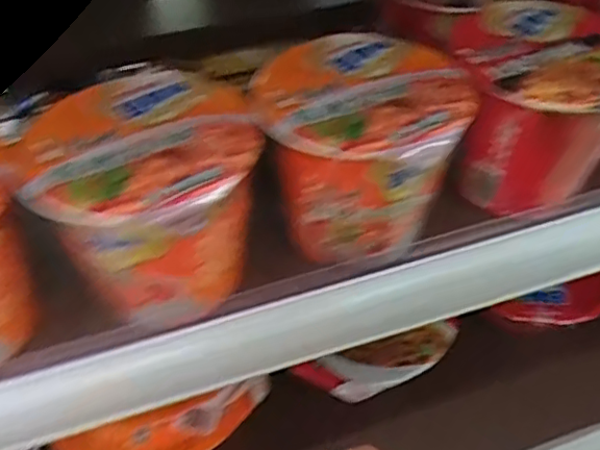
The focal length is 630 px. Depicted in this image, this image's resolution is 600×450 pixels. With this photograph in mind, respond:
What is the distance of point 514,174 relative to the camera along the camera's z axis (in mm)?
365

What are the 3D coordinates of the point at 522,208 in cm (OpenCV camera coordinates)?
(13.5, -1.0, 38.1)

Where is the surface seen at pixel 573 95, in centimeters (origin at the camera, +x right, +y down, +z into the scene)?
(14.0, -6.7, 32.2)

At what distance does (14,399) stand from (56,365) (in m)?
0.028

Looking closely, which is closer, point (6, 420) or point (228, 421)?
point (6, 420)

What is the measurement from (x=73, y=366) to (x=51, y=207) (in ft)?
0.338

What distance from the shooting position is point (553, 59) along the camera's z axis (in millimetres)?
340

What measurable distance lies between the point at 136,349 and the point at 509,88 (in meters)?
0.239

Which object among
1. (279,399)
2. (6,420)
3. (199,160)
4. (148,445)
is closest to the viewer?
(199,160)

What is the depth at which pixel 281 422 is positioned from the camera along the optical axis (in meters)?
0.605

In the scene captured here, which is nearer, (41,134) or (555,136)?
(41,134)

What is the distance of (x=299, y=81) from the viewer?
330mm

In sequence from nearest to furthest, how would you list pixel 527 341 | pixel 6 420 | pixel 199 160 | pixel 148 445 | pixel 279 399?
1. pixel 199 160
2. pixel 6 420
3. pixel 148 445
4. pixel 279 399
5. pixel 527 341

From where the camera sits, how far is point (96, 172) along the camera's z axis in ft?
0.912

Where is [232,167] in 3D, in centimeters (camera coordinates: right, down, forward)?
(-3.0, -2.6, 28.3)

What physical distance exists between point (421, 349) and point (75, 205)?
1.259ft

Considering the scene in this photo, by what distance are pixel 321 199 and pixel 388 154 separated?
0.179 feet

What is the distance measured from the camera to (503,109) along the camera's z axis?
32.5 cm

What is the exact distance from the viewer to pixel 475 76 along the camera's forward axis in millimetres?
335

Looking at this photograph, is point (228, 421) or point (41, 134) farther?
point (228, 421)

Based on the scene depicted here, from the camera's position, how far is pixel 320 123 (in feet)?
0.989

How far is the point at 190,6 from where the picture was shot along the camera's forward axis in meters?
0.576

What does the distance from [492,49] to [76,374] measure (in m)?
0.288
